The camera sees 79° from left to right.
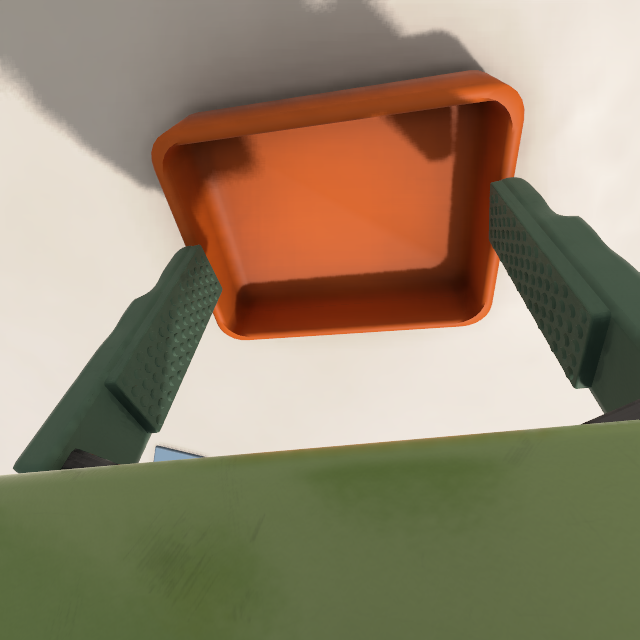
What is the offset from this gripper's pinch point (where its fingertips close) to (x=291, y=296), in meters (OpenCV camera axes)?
(-0.023, 0.016, 0.067)

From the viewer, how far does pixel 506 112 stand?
125mm

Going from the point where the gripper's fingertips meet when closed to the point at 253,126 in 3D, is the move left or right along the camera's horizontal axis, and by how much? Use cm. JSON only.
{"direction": "left", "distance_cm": 3.0}

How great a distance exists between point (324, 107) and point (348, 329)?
0.316 ft

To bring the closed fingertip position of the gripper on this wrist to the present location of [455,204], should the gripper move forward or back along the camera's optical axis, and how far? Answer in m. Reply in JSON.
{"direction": "forward", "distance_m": 0.030}

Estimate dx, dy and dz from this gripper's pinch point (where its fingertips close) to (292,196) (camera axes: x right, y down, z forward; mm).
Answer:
(-20, -28, 33)

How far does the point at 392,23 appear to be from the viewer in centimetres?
13.8

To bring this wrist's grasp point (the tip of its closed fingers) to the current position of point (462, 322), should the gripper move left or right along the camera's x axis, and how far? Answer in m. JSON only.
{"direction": "right", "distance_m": 0.059}

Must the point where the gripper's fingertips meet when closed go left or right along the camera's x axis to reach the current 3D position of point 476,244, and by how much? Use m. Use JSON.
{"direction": "right", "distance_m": 0.063}

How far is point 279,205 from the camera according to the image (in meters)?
0.179

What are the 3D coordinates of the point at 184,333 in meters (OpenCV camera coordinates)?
(-0.044, 0.004, 0.126)

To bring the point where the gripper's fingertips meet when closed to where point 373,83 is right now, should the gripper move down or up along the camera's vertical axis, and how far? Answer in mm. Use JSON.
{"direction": "up", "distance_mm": 63}

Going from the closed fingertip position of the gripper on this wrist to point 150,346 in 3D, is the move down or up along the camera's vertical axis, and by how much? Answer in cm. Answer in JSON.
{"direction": "down", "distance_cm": 3.6}

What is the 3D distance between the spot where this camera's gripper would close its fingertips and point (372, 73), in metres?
0.067

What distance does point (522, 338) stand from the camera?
228mm

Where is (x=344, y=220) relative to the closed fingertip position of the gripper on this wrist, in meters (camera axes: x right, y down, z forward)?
(0.004, -0.018, 0.039)

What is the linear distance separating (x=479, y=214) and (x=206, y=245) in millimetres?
120

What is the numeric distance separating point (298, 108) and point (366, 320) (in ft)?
0.317

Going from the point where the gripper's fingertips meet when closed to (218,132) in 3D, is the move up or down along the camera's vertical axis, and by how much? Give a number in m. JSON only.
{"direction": "up", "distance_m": 0.036}

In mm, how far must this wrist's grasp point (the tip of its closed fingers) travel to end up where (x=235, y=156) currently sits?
65
